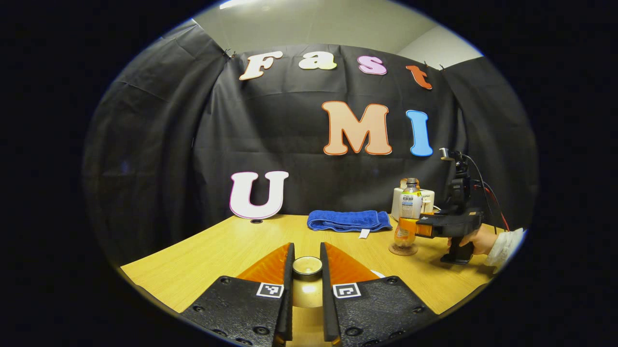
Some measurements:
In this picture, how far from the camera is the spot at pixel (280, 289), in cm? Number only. 6
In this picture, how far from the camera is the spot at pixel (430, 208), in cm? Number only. 42
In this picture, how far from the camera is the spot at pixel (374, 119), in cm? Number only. 68
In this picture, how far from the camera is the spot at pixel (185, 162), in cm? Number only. 55
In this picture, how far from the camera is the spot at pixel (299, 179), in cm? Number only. 74
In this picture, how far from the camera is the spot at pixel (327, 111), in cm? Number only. 71
